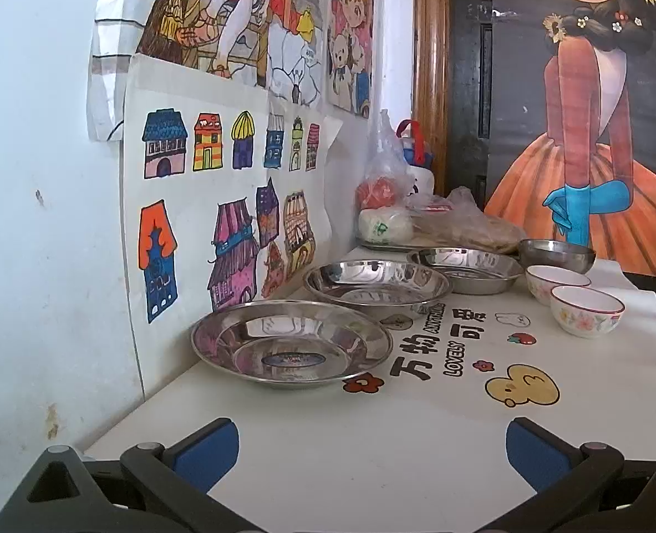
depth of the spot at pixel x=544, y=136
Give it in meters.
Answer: 0.938
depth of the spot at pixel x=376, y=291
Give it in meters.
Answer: 0.469
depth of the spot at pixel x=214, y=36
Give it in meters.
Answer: 0.297
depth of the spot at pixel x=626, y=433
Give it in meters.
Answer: 0.214
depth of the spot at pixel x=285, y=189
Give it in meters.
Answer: 0.465
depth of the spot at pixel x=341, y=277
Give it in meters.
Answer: 0.479
